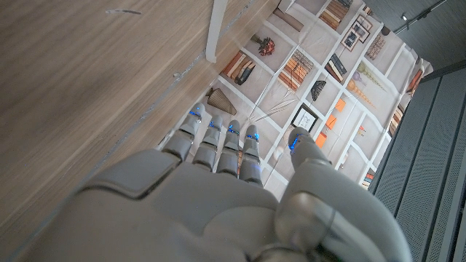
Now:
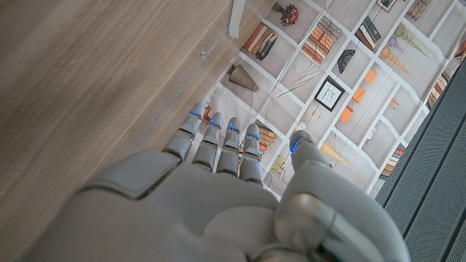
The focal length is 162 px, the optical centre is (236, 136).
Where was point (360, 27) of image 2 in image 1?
[329, 61]
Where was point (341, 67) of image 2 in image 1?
[314, 95]
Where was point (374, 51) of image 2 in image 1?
[342, 83]
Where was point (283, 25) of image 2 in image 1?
[261, 54]
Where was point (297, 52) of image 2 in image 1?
[274, 79]
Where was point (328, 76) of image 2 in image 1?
[303, 103]
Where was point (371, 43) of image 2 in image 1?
[339, 76]
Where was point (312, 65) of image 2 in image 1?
[287, 93]
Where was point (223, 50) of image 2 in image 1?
[201, 73]
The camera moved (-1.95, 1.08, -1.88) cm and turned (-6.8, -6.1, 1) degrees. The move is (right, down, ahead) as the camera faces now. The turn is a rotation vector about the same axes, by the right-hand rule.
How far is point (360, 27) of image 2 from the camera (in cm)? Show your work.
Match in image 1: (329, 61)
Lens distortion: small, but non-square pixels can throw off triangulation
Estimated depth ≈ 70.8 cm
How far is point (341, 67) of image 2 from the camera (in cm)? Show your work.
Match in image 1: (314, 95)
Lens distortion: small, but non-square pixels can throw off triangulation
Estimated depth ≈ 69.7 cm
